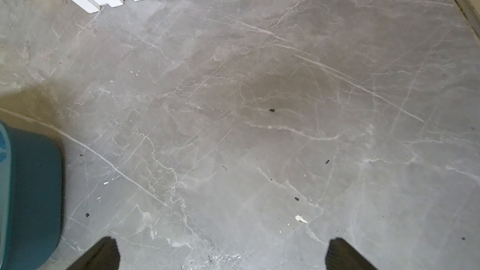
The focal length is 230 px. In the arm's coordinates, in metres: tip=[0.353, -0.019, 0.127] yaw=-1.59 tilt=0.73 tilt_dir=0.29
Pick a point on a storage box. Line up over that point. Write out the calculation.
Storage box: pixel (30, 190)
Where the gripper would land: (254, 210)
Gap right in the image: about -0.215 m
Gap up in the image: about 0.015 m
Image right, in the arm's axes = (cos(yaw), sin(yaw)) = (cos(-1.59), sin(-1.59)) = (-0.019, -1.000)
Image up, in the arm's axes = (-sin(yaw), cos(yaw)) = (1.000, -0.019)
Move = gap right * image right + gap up * image up = -0.215 * (-0.019, -1.000) + 0.015 * (1.000, -0.019) = (0.019, 0.215) m
Target = tip + move = (0.353, -0.019) + (0.019, 0.215) = (0.372, 0.196) m
Distance to move = sqrt(0.019^2 + 0.215^2) = 0.216 m
Lined up before the move (within 0.02 m)? 0.216 >= 0.02, so no
